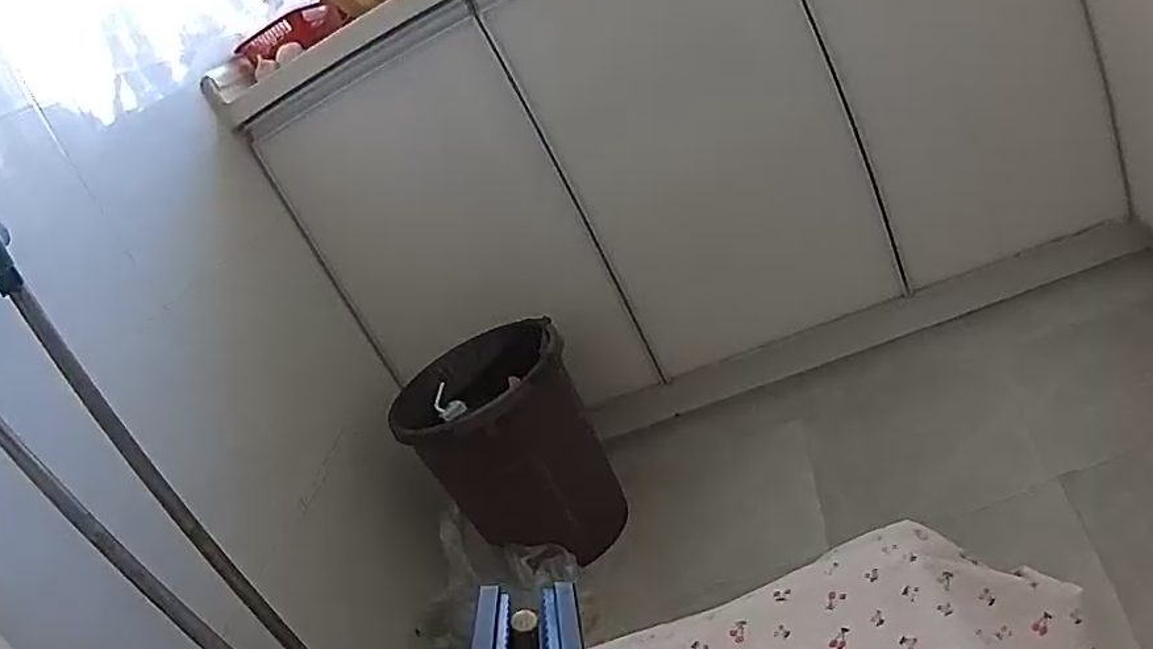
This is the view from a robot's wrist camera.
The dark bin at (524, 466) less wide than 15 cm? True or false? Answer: False
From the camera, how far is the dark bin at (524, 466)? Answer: 40.5 in
